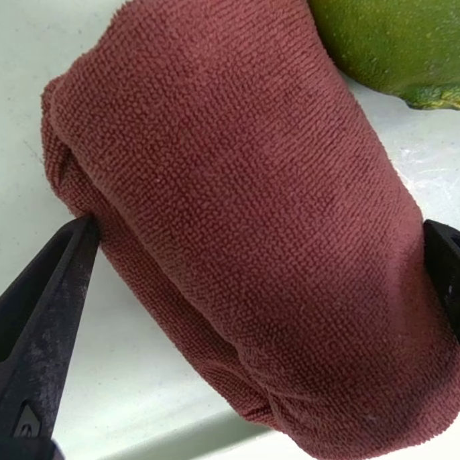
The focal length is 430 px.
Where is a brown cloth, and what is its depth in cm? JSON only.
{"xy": [216, 155], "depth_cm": 8.7}
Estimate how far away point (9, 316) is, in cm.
8.4
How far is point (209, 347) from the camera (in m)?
0.13
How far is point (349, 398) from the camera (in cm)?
9.8
